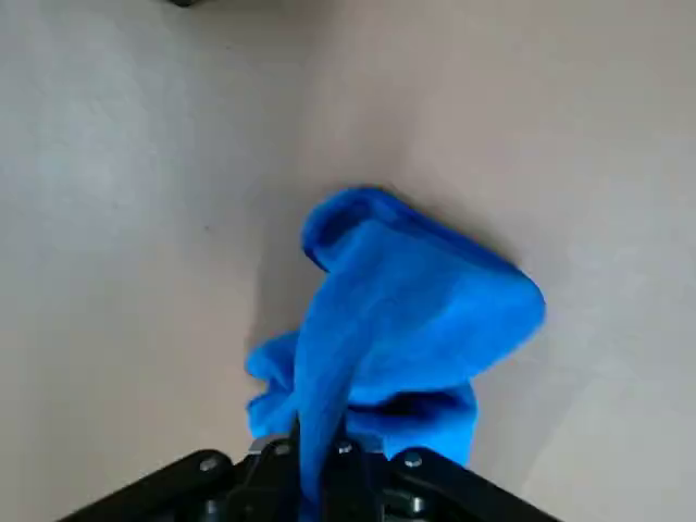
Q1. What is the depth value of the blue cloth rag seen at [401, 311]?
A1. 15.7 centimeters

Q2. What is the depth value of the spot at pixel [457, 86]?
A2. 16.9 centimeters

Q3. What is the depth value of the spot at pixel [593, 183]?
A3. 16.9 centimeters

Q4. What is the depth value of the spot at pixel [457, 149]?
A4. 17.6 centimeters

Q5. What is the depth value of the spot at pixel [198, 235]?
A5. 21.5 centimeters

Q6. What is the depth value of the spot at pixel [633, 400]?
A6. 19.4 centimeters

